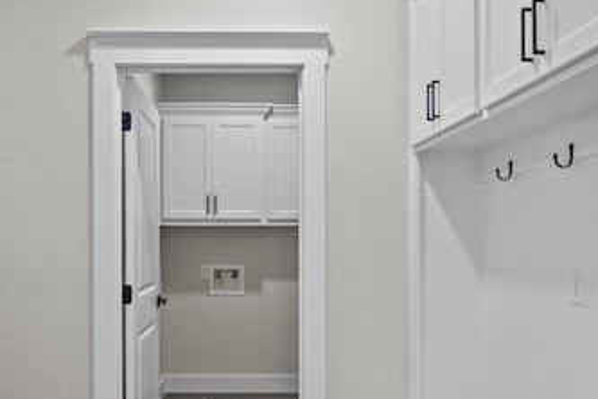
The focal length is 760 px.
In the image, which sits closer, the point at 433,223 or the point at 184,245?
the point at 433,223

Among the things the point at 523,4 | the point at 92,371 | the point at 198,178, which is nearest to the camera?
the point at 523,4

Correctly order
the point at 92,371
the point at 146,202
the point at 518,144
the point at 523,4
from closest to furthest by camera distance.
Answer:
1. the point at 523,4
2. the point at 518,144
3. the point at 92,371
4. the point at 146,202

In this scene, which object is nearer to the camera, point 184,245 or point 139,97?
point 139,97

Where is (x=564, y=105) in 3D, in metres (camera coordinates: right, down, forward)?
(0.67, -0.23, 1.99)

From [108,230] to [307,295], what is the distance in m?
0.87

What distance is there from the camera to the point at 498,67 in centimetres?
207

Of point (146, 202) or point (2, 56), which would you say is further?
point (146, 202)

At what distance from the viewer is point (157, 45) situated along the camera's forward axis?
3.16 meters

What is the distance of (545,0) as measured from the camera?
1.78 meters

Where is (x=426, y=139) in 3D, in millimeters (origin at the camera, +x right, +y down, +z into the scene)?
(463, -217, 2841)

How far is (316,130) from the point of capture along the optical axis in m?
3.17

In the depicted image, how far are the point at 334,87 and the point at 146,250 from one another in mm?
1272

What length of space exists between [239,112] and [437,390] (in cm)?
316

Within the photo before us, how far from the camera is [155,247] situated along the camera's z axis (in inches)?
163

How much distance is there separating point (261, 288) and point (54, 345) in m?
2.87

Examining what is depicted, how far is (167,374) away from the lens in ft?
18.7

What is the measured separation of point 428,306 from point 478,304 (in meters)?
0.19

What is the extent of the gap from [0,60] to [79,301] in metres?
1.05

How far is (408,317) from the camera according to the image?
10.3ft

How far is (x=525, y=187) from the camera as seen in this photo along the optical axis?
2.50 metres

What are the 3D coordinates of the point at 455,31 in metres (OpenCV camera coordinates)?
(0.49, -0.53, 2.51)

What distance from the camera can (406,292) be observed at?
317 centimetres
